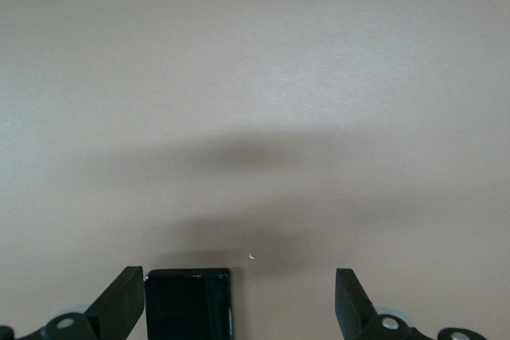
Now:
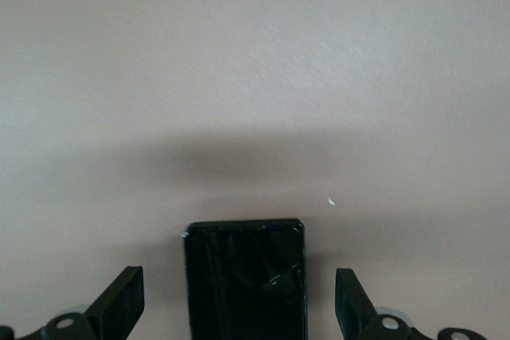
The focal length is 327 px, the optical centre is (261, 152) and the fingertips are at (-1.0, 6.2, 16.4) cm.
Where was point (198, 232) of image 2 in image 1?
[154, 278]
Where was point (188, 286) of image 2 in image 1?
[147, 323]
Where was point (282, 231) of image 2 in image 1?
[213, 280]
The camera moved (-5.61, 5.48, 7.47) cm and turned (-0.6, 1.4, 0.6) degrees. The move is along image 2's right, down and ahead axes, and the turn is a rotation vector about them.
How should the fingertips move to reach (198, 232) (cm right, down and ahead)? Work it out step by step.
Same point in image 1: (154, 278)
Lens distortion: small
Corrected for the turn = (154, 278) rotated by (0.6, -1.4, -0.6) degrees = (147, 276)
Parallax in x = 147 - 198 = -51 px
Pixels from centre = 147 - 261 = -114 px
Depth = (focal length × move right - pixels from centre × move ahead) / parallax = (327 × (-5.61) - (-114) × 7.47) / (-51) = (-1834.47 - (-851.58)) / (-51) = -982.89 / (-51) = 19.3 cm
Right of the camera = (x - centre x) × depth / focal length = (198 - 261) × 19.3 / 327 = -3.7 cm
Down from the camera = (y - centre y) × depth / focal length = (232 - 152) × 19.3 / 327 = 4.7 cm
From the fingertips = (right, down, depth) - fingertips = (-3.7, 4.7, 19.3) - (-1.0, 6.2, 16.4) = (-2.7, -1.5, 2.9) cm
Between the fingers? no
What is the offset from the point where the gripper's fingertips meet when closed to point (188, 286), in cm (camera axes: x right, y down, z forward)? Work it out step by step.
Same point in image 1: (147, 323)
Lens distortion: small
Corrected for the turn = (147, 323) rotated by (0.6, -1.4, -0.6) degrees = (140, 321)
Parallax in x = 140 - 188 = -48 px
Pixels from centre = 140 - 261 = -121 px
Depth = (focal length × move right - pixels from centre × move ahead) / parallax = (327 × (-5.61) - (-121) × 7.47) / (-48) = (-1834.47 - (-903.87)) / (-48) = -930.6 / (-48) = 19.4 cm
Right of the camera = (x - centre x) × depth / focal length = (188 - 261) × 19.4 / 327 = -4.3 cm
Down from the camera = (y - centre y) × depth / focal length = (286 - 152) × 19.4 / 327 = 7.9 cm
From the fingertips = (right, down, depth) - fingertips = (-4.3, 7.9, 19.4) - (-1.0, 6.2, 16.4) = (-3.3, 1.7, 3.0) cm
Between the fingers? no
